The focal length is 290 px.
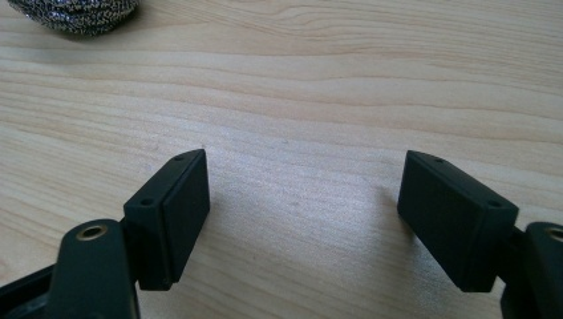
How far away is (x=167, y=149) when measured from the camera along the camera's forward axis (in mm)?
117

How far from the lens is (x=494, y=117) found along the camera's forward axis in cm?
12.7

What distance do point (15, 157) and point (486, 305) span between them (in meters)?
0.17

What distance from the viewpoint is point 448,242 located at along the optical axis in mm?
71

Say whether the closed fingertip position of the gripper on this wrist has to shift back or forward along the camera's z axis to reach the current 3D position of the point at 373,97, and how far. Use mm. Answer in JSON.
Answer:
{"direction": "forward", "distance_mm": 19}

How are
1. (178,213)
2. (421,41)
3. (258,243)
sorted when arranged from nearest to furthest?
(178,213)
(258,243)
(421,41)

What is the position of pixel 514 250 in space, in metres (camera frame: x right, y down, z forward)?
(0.049, 0.019, 0.061)

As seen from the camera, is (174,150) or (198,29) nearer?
(174,150)

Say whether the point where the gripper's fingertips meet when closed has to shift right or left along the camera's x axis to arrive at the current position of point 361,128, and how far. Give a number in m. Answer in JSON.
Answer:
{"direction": "right", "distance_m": 0.026}

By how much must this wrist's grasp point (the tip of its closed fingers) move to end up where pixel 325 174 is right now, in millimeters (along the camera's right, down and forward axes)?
(9, -1, 0)

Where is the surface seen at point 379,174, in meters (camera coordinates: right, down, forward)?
(0.038, 0.006, 0.113)

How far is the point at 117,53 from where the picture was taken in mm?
142

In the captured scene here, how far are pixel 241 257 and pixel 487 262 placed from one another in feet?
0.23

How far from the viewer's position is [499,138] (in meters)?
0.12

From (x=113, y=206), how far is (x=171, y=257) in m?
0.05

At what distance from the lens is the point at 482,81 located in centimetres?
13.8

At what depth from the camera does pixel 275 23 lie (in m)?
0.15

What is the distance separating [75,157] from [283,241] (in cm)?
9.0

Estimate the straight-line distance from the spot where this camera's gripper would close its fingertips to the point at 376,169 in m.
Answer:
0.03

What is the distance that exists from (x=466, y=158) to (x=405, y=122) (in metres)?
0.03

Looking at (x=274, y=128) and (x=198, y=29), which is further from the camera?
(x=198, y=29)

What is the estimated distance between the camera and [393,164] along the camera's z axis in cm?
11.5

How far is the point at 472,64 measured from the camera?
14.3 cm

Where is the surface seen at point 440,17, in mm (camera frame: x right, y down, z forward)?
(89, -79, 159)

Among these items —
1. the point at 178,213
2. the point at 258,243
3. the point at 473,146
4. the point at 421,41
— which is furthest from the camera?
the point at 421,41

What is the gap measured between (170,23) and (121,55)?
31 millimetres

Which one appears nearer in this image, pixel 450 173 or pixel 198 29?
pixel 450 173
